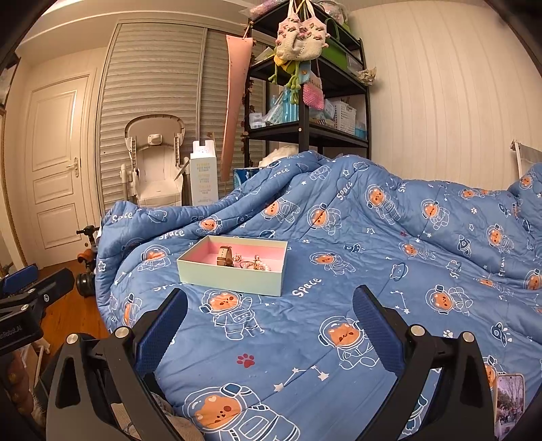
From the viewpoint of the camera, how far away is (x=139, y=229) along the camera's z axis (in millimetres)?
471

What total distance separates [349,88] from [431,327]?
1.61 metres

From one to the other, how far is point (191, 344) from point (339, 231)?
0.50 metres

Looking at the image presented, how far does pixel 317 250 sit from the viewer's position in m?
0.53

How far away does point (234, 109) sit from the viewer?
989mm

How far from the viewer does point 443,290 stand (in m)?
0.30

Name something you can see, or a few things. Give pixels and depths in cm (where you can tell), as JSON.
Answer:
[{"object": "watch", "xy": [224, 254], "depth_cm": 39.7}, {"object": "phone", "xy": [510, 400]}]

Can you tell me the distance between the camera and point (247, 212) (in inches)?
25.29

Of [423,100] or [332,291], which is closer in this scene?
[332,291]

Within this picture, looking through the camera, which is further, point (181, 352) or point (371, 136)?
point (371, 136)

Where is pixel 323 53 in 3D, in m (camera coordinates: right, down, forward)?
(0.313, -1.042, 0.875)

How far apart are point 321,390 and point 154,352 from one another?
0.626ft

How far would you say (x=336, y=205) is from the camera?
1.977ft

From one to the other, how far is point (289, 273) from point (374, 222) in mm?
338

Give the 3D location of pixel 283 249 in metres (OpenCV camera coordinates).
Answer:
(0.029, 0.048, 0.482)

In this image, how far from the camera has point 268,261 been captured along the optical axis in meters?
0.48

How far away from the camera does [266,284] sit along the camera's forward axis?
1.139 ft
